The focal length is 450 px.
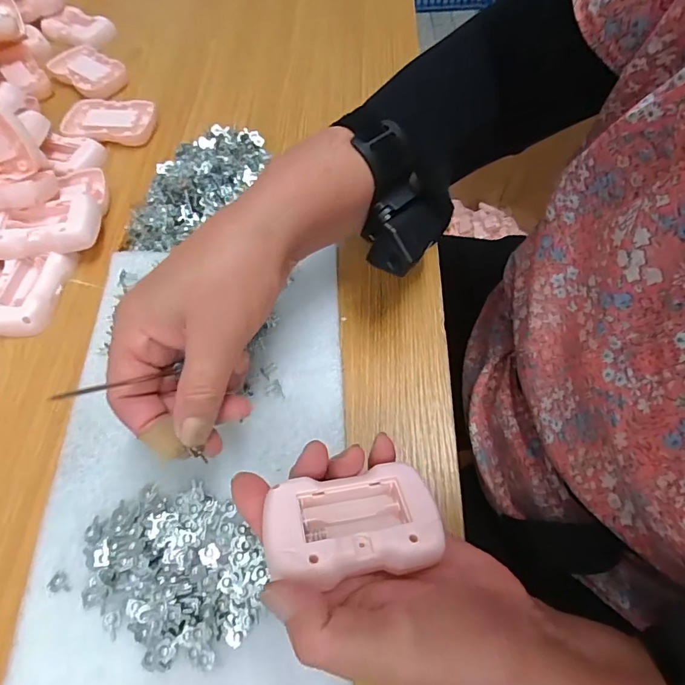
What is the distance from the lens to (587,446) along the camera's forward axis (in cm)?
28.8

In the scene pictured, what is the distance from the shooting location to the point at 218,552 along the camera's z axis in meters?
0.266

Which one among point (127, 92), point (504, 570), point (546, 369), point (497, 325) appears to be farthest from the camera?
point (127, 92)

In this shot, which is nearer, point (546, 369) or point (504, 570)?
point (504, 570)

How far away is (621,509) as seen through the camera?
0.899ft

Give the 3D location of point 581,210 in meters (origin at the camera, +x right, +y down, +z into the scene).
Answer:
(0.144, -0.079, 0.273)

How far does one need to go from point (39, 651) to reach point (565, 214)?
393 mm

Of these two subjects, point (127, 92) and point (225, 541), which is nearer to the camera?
point (225, 541)

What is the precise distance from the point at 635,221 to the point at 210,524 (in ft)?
0.953

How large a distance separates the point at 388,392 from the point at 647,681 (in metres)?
0.198

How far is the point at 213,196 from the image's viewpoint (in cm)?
40.3

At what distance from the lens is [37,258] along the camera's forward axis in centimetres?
38.3

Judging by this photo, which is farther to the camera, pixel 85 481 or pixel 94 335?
pixel 94 335

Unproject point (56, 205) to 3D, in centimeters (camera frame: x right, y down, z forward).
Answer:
(-24.4, -11.7, 38.6)

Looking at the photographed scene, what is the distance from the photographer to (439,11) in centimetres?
193.7

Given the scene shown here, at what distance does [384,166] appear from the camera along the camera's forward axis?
282mm

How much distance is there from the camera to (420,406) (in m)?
0.315

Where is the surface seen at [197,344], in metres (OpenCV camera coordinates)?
(-0.072, 0.001, 0.224)

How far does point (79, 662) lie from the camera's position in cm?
24.3

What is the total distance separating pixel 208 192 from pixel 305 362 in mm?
190

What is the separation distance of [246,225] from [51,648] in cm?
25.2

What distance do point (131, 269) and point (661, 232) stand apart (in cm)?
36.3

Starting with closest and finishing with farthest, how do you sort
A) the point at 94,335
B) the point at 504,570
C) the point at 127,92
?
1. the point at 504,570
2. the point at 94,335
3. the point at 127,92
